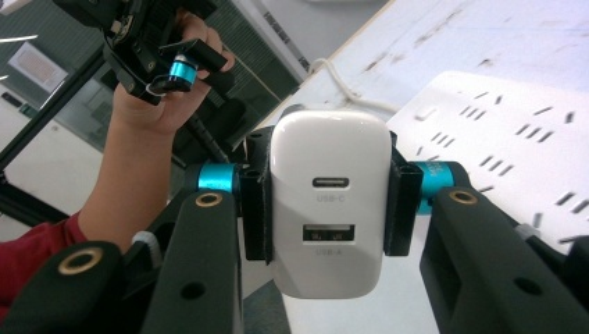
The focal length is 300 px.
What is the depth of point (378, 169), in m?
0.084
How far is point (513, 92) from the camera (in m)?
0.183
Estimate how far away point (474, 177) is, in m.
0.164
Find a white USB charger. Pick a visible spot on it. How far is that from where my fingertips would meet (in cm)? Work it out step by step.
Where the fingertips would meet: pixel (317, 184), depth ~ 11.2 cm
White USB charger: pixel (331, 230), depth ~ 8.9 cm
Forward = object depth - fingertip depth = 8.9 - 11.2 = -2.3 cm
Right of the fingertips ~ 0.2 cm
Down from the fingertips ~ 1.2 cm
Straight-line distance = sqrt(forward**2 + right**2 + down**2) = sqrt((-2.3)**2 + 0.2**2 + 1.2**2) = 2.6 cm
